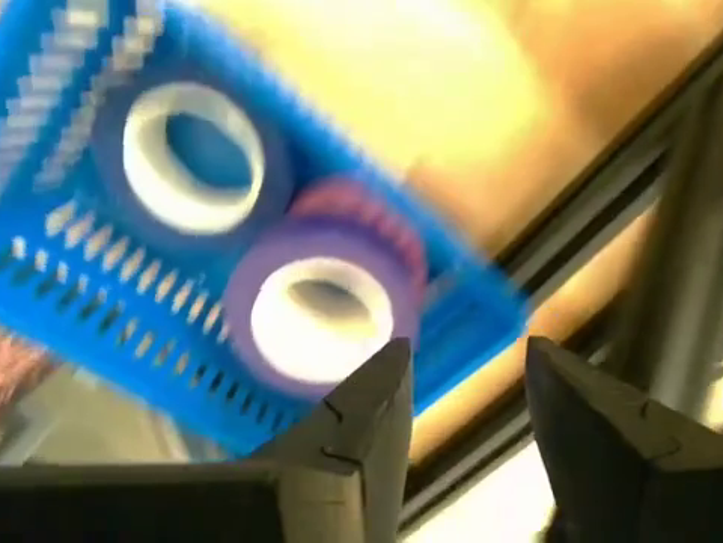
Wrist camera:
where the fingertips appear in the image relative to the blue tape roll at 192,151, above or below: below
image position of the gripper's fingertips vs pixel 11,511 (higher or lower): higher
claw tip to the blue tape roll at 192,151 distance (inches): 5.2
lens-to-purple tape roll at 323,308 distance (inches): 6.5
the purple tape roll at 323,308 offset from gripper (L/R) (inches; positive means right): -1.8
